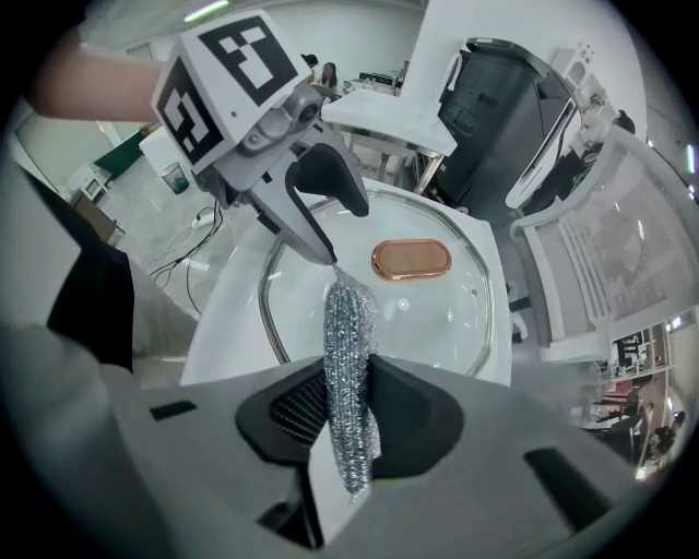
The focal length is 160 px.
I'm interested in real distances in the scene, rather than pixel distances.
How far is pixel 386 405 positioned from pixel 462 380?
42mm

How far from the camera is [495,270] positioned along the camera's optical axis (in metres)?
0.229

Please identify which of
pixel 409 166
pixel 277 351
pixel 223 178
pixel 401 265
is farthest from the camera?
pixel 409 166

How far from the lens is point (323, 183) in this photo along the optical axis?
17.3 cm

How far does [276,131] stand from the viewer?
0.081 metres

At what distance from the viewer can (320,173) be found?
6.30 inches

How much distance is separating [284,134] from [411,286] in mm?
207

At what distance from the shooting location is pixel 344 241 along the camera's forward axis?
221mm

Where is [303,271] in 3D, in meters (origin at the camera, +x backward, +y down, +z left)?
(-0.196, -0.002, 0.060)

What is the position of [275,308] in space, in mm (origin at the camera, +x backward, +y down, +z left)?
(-173, 40, 86)

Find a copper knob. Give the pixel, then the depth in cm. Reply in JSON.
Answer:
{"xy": [411, 259], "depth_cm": 13.5}

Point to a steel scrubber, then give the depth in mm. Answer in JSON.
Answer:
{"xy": [351, 326], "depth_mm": 90}

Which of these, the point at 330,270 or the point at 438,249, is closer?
the point at 438,249

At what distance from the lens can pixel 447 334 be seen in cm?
18.6

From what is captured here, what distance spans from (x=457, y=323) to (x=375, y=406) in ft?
0.550

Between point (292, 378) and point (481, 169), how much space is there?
42.61 inches

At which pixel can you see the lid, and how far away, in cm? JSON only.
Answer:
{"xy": [437, 318], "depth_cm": 19.5}

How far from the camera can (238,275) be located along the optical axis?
173mm

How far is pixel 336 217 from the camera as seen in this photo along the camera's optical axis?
231mm

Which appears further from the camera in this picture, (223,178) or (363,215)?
(363,215)
